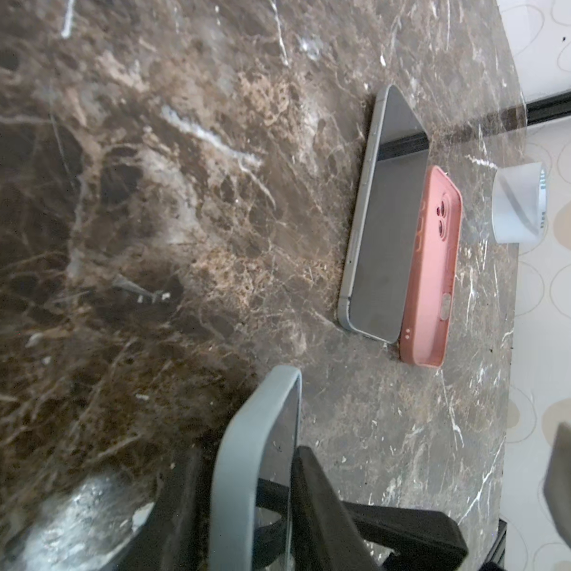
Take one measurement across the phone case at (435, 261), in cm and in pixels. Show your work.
Real size ≈ 15.5 cm
Edge pixels: (419, 365), (449, 179)
Size in pixels = √((449 - 419)² + (365 - 179)²) = 188 px
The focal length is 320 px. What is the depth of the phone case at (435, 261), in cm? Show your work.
Depth = focal length × real size / size in pixels = 320 × 15.5 / 188 = 26.4 cm
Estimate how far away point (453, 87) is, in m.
0.30
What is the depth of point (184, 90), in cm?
11.3
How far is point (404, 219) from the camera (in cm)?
21.8
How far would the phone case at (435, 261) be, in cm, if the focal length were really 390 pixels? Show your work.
Depth = focal length × real size / size in pixels = 390 × 15.5 / 188 = 32.2 cm
